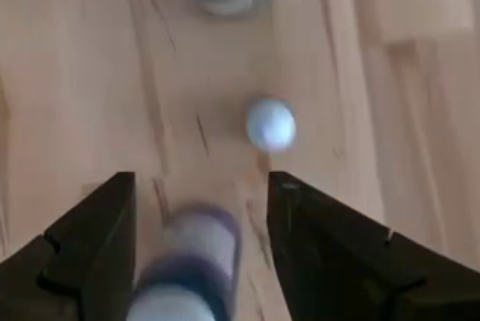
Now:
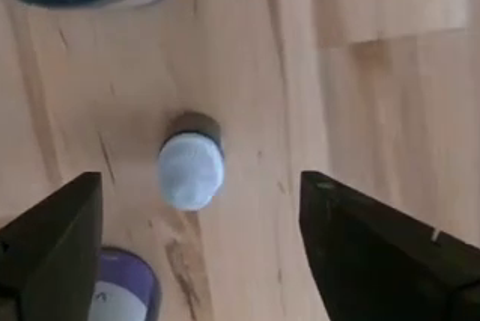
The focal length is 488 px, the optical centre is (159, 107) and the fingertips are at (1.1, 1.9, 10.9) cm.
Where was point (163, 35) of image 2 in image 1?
[246, 40]
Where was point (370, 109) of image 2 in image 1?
[402, 92]
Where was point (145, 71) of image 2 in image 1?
[230, 67]
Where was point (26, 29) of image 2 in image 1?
[145, 38]
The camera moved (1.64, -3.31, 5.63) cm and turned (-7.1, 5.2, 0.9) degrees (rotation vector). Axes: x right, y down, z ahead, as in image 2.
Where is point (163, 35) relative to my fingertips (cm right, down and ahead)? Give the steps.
In image 1: (246, 40)
Lens distortion: small
With the camera's turn undone = (246, 40) rotated by (7.1, -5.2, -0.9) degrees = (201, -23)
Shift in y = -23 − 35 = -58 px
Pixels from centre = -23 − 107 = -130 px
Depth = (focal length × move down − pixels from centre × move ahead) ÷ shift = (488 × (-3.31) − (-130) × 5.63) ÷ (-58) = (-1615.28 − (-731.9)) ÷ (-58) = -883.38 ÷ (-58) = 15.2 cm
Right of the camera = (x − centre x) × depth ÷ focal length = (163 − 159) × 15.2 ÷ 488 = 0.1 cm
Down from the camera = (y − centre y) × depth ÷ focal length = (35 − 107) × 15.2 ÷ 488 = -2.2 cm
Offset = (right, down, depth) − fingertips = (0.1, -2.2, 15.2) − (1.1, 1.9, 10.9) = (-1.0, -4.1, 4.3) cm
Is that point where the fingertips would close? no
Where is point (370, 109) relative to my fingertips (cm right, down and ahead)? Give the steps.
In image 1: (402, 92)
Lens distortion: small
With the camera's turn undone = (402, 92) rotated by (7.1, -5.2, -0.9) degrees = (351, 29)
Shift in y = 29 − 109 = -80 px
Pixels from centre = 29 − 107 = -78 px
Depth = (focal length × move down − pixels from centre × move ahead) ÷ shift = (488 × (-3.31) − (-78) × 5.63) ÷ (-80) = (-1615.28 − (-439.14)) ÷ (-80) = -1176.14 ÷ (-80) = 14.7 cm
Right of the camera = (x − centre x) × depth ÷ focal length = (370 − 159) × 14.7 ÷ 488 = 6.4 cm
Down from the camera = (y − centre y) × depth ÷ focal length = (109 − 107) × 14.7 ÷ 488 = 0.1 cm
Offset = (right, down, depth) − fingertips = (6.4, 0.1, 14.7) − (1.1, 1.9, 10.9) = (5.3, -1.8, 3.8) cm
Is that point where the fingertips would close? no
